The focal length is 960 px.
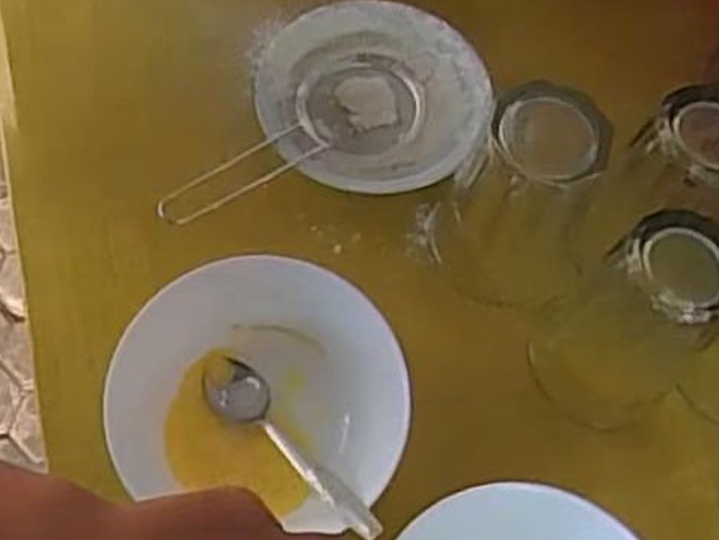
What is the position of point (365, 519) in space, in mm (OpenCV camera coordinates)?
(2, 111, 450)

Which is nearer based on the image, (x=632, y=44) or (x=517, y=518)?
(x=517, y=518)

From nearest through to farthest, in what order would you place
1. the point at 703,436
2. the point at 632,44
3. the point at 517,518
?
the point at 517,518 < the point at 703,436 < the point at 632,44

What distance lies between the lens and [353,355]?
19.87 inches

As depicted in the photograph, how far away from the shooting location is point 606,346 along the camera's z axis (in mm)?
538

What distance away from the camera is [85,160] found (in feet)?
1.943

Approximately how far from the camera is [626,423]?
53.6 centimetres

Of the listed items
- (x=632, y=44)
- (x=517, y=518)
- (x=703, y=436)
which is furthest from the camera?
(x=632, y=44)

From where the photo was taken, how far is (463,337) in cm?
56.5

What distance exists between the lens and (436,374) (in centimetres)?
56.6

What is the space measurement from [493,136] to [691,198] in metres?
0.099

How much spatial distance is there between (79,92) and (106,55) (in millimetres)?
32

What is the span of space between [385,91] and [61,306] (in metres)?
0.233

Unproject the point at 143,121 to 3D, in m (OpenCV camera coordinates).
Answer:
(-0.139, -0.096, 0.605)

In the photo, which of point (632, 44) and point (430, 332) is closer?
point (430, 332)

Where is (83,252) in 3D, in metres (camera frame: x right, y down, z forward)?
(-0.161, -0.011, 0.556)

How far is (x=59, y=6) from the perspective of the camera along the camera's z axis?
628 millimetres

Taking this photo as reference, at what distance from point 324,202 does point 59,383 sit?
0.581ft

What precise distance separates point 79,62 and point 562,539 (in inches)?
16.13

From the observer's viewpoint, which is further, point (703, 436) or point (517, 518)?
point (703, 436)

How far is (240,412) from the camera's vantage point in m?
0.503

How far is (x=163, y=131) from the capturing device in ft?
1.979

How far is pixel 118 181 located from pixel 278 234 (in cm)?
11.2
